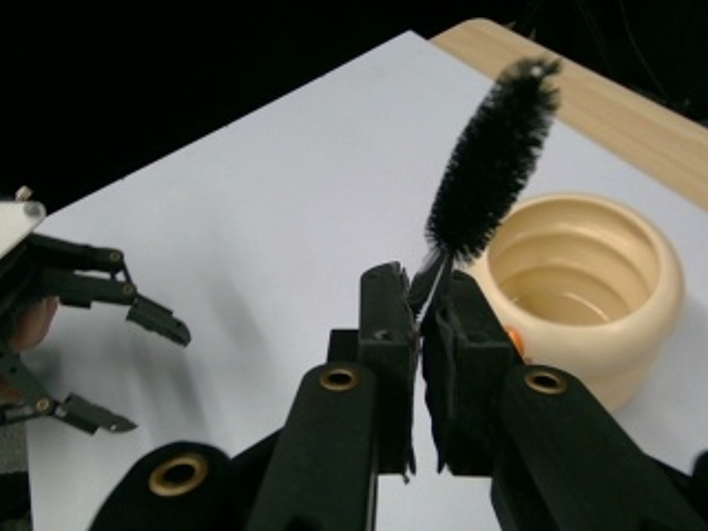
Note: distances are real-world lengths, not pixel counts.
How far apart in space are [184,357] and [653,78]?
1399 millimetres

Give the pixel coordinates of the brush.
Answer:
[494, 162]

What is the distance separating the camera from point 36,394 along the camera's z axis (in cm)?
25.7

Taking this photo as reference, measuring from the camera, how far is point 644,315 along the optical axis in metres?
0.204

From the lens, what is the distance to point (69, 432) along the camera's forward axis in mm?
358

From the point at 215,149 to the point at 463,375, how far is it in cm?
49.3

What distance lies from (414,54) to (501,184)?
20.05 inches

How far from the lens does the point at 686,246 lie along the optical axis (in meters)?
0.329

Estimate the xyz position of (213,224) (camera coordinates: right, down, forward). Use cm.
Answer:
(-13.0, -3.8, 45.0)

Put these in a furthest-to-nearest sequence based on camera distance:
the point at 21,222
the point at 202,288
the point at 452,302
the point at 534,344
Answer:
1. the point at 202,288
2. the point at 21,222
3. the point at 534,344
4. the point at 452,302

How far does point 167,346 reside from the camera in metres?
0.381

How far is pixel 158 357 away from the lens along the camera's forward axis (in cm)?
37.7

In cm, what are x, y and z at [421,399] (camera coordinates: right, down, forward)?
(4.3, 8.4, 30.3)

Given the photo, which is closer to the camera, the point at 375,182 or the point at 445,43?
the point at 375,182

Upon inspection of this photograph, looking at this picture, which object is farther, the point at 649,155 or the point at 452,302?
the point at 649,155

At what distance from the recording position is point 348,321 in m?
0.353

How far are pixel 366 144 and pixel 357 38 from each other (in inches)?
19.80

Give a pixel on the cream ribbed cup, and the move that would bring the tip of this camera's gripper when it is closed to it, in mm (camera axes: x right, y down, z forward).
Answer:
[587, 290], offset (133, 9, 181)

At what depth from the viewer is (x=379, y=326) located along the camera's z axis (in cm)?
8.2
